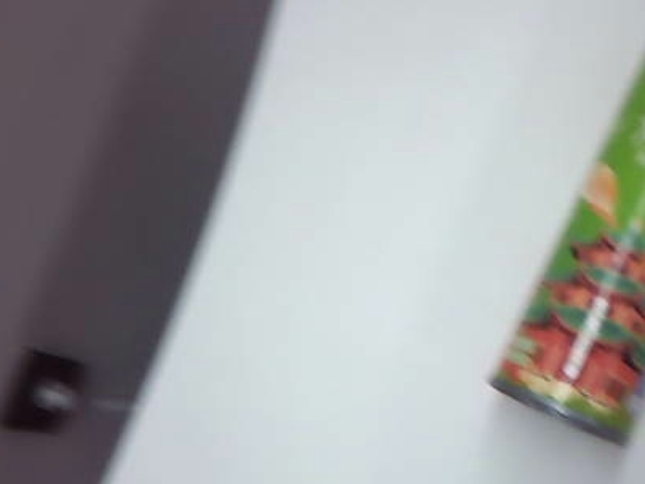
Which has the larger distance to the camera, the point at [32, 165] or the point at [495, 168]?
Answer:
For the point at [32, 165] versus the point at [495, 168], the deeper object is the point at [32, 165].
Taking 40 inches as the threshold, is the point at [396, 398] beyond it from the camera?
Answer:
Nope
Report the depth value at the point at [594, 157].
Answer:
The camera is separated from the point at [594, 157] by 15.2 inches.
